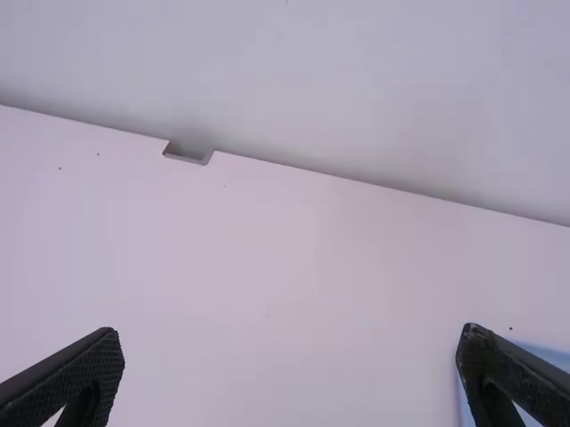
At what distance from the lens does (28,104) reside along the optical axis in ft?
1.73

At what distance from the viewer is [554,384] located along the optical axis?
62 millimetres

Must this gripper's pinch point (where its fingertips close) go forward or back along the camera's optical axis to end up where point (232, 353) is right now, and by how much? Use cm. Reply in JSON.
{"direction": "forward", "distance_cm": 22.7}

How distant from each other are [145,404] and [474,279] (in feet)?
1.16

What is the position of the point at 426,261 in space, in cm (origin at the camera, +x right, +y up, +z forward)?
(16.0, -5.1, 39.8)

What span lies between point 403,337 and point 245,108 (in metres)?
0.33

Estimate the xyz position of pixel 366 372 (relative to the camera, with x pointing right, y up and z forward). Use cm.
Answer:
(7.4, -14.3, 32.1)

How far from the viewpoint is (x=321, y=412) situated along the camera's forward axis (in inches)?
11.75

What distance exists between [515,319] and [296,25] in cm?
38.0

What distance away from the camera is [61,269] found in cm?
35.8

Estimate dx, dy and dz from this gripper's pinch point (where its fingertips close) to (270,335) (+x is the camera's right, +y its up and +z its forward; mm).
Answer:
(-16, -79, 240)

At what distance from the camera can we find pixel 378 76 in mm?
373

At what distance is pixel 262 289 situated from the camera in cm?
36.3

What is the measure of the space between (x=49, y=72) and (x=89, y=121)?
79 millimetres

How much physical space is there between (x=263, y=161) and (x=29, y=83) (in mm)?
357

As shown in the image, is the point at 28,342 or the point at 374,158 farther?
the point at 374,158

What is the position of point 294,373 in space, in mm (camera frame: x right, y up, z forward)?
(7, -141, 316)

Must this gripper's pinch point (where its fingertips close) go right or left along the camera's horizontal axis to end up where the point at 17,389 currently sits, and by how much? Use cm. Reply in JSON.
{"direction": "left", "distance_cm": 4.9}

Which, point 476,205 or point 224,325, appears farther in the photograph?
point 476,205

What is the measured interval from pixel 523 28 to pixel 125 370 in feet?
1.53

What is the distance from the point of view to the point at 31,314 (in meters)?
0.33

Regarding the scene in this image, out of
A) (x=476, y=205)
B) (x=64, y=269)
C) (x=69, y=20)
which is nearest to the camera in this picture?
(x=64, y=269)

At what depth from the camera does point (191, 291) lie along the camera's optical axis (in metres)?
0.36

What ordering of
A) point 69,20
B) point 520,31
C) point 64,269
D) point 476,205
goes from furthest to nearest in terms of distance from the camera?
point 476,205 > point 69,20 > point 64,269 > point 520,31

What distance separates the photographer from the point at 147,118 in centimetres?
49.8

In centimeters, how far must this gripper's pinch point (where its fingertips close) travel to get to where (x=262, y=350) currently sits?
24.9

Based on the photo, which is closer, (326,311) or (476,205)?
(326,311)
